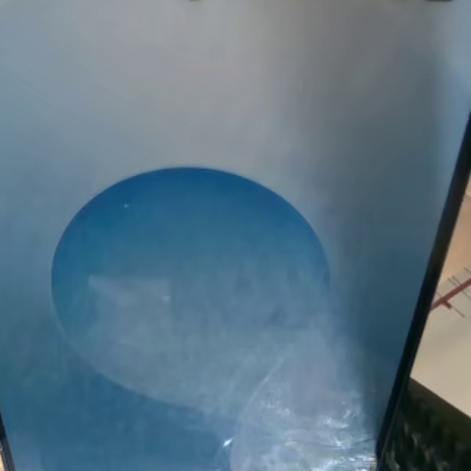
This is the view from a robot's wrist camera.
Operator: Can you tell how far the phone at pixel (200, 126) is from the camera? Use mm.
Robot: 64
Operator: Tell me the sideways offset of the phone relative to the end effector. Use mm. Use signs: + is right.
Robot: 2
Operator: In the wrist-mounted camera's picture, how far above or below the tool's aim does the phone appear? Use mm. Positive means up.
Robot: 57
